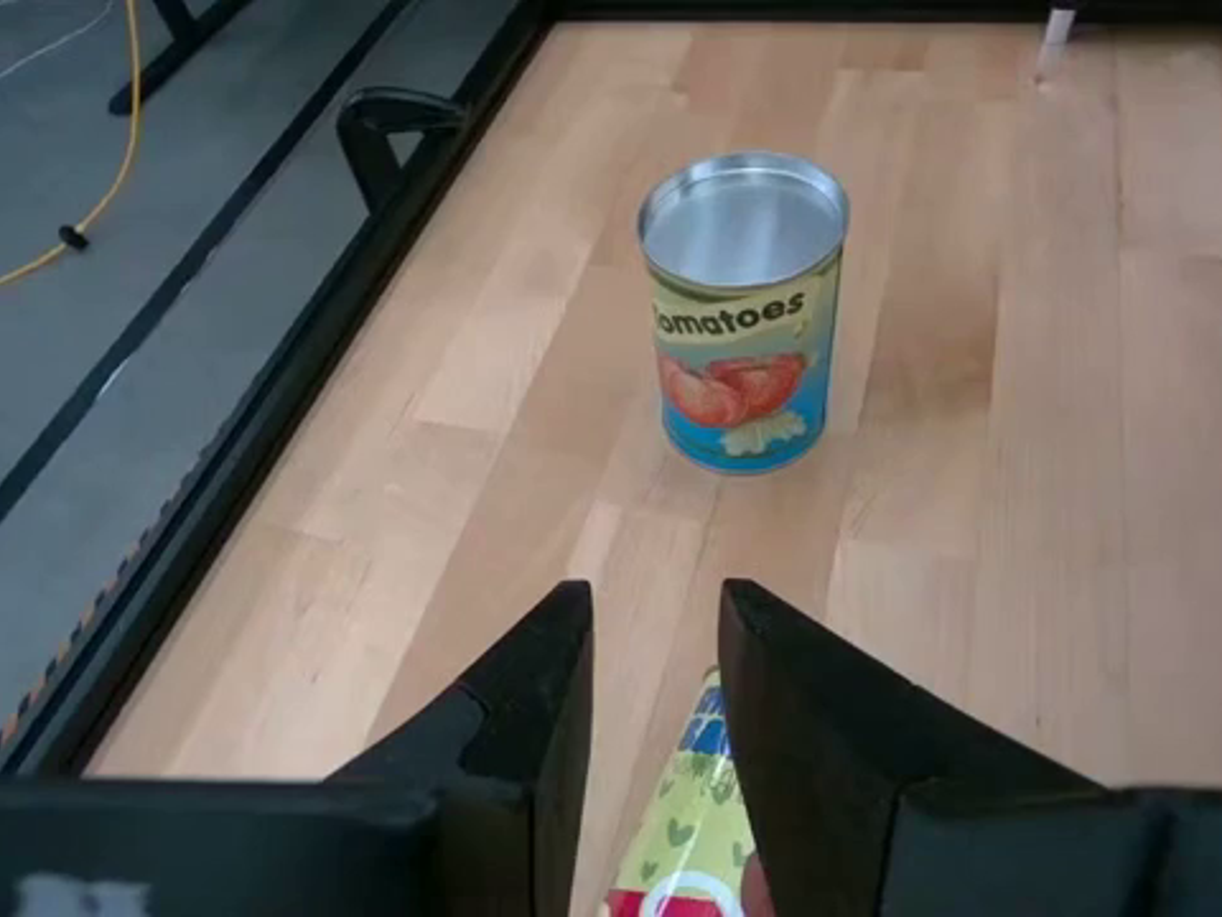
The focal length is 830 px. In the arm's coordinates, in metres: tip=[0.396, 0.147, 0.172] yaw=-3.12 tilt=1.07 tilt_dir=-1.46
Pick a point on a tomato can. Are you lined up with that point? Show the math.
Tomato can: at (744, 312)
Going straight down, the gripper lands at: (695, 868)
Offset right in the picture ≈ 0.030 m
Offset up in the picture ≈ 0.149 m
Picture right, in the arm's axes = (cos(yaw), sin(yaw)) = (cos(-3.12), sin(-3.12)) = (-1.000, -0.022)
Picture up, in the arm's axes = (-sin(yaw), cos(yaw)) = (0.022, -1.000)
Move = offset right × picture right + offset up × picture up = 0.030 × (-1.000, -0.022) + 0.149 × (0.022, -1.000) = (-0.027, -0.150) m
New position = tip + move = (0.396, 0.147) + (-0.027, -0.150) = (0.369, -0.003) m
Distance to move = √((-0.027)² + (-0.150)²) = 0.152 m
Lined up (within 0.02 m)? 0.152 ≥ 0.02, so no
